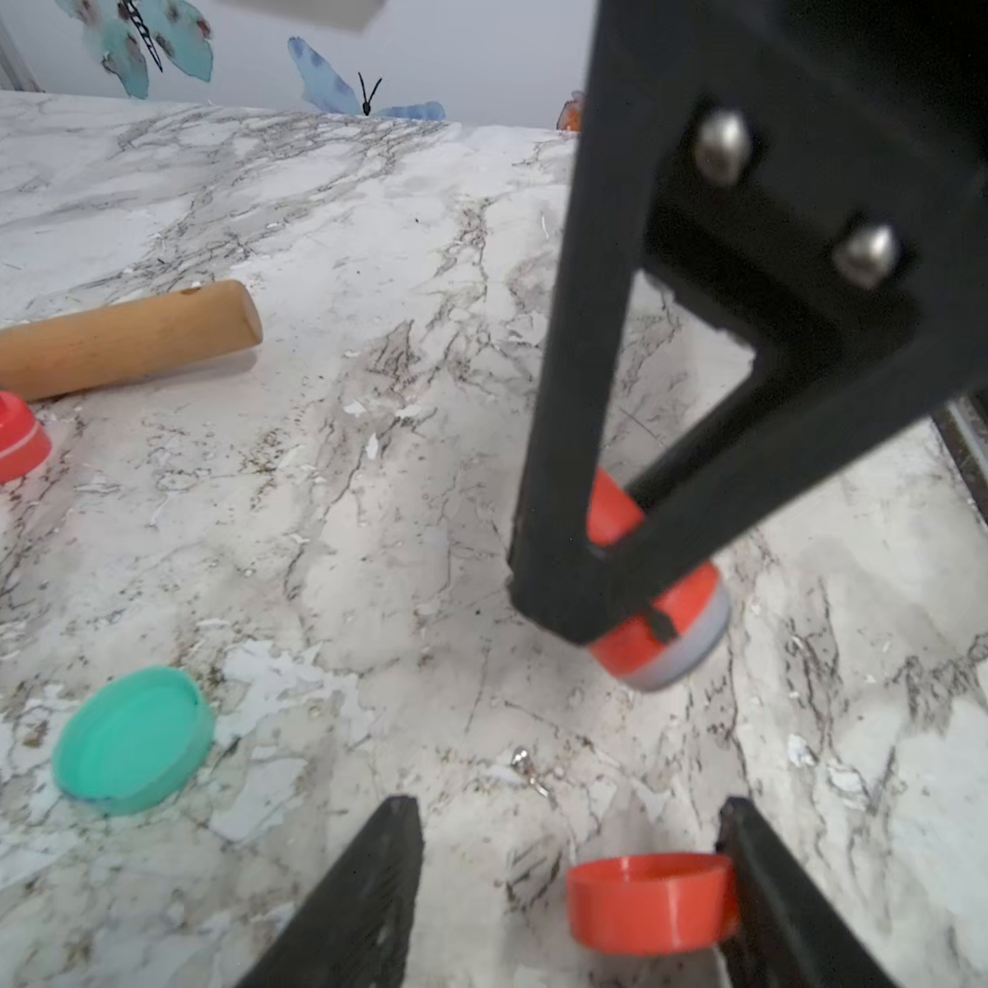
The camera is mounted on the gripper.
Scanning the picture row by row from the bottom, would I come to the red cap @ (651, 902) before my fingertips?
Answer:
Yes.
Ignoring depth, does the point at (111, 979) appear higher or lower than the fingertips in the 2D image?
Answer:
The point at (111, 979) is lower in the 2D image.
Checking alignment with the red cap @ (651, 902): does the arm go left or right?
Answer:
Looks like right.
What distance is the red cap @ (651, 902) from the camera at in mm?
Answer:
Estimated at 73 millimeters.
